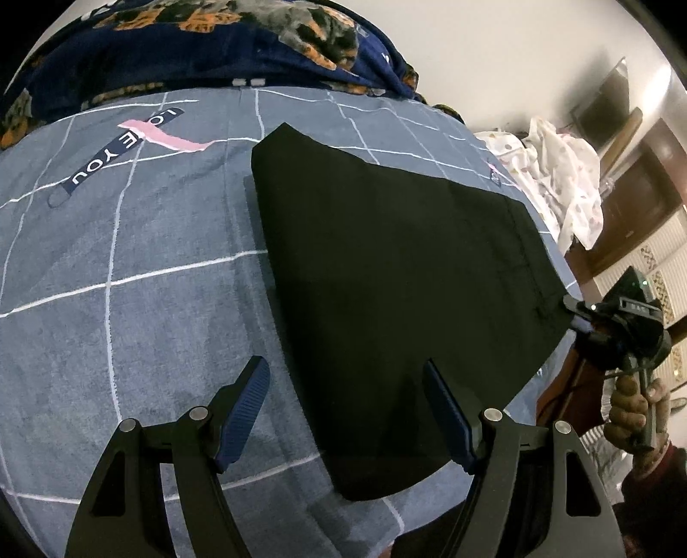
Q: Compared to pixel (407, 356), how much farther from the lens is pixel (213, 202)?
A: 1.0 inches
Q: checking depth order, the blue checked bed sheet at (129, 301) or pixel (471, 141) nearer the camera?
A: the blue checked bed sheet at (129, 301)
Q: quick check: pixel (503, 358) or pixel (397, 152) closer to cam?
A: pixel (503, 358)
